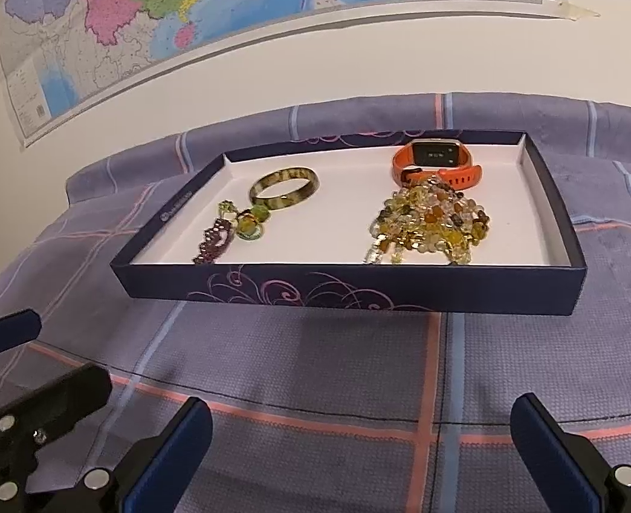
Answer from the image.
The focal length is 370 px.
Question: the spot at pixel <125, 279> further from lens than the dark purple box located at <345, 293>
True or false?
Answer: true

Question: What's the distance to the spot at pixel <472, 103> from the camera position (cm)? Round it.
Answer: About 34 centimetres from the camera.

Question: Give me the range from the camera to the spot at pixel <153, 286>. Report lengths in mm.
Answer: 242 millimetres or so.

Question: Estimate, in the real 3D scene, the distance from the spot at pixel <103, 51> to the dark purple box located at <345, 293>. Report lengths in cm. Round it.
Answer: Just about 54 centimetres.

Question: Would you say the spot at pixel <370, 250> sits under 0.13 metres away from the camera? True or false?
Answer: false

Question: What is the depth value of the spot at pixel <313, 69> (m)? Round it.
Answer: That's 0.39 metres.

